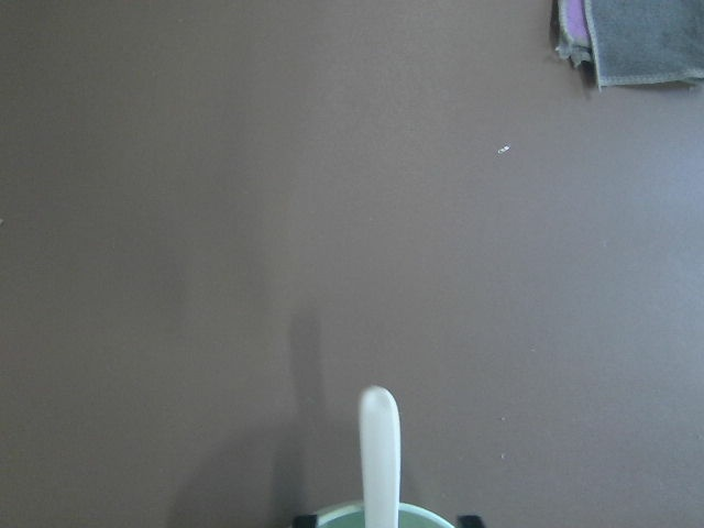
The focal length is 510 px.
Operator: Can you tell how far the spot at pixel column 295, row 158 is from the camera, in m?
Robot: 0.283 m
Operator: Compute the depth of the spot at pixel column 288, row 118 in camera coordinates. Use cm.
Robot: 28.4 cm
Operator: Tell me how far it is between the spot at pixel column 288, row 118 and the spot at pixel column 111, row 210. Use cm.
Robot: 10.5 cm
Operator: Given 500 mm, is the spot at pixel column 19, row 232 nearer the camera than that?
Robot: yes
